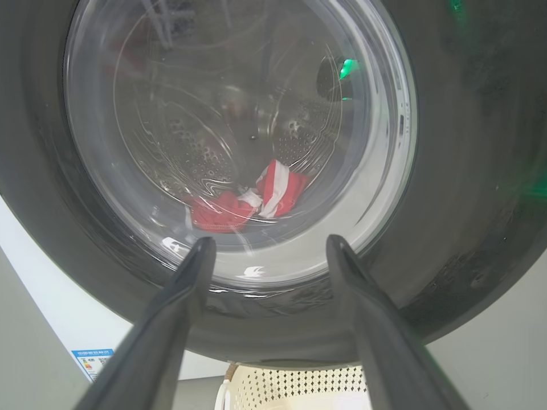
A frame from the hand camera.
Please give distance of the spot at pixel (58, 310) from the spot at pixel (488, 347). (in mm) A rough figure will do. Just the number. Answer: 776
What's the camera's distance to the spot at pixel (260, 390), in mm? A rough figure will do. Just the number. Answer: 445
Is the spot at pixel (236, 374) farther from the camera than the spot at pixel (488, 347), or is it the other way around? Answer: spot at pixel (488, 347)
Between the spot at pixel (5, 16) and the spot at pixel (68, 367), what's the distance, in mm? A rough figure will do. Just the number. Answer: 637
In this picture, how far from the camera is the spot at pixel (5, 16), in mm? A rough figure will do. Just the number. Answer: 195
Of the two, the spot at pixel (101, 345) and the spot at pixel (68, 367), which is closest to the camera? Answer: spot at pixel (101, 345)
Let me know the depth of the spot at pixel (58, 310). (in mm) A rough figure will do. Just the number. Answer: 374
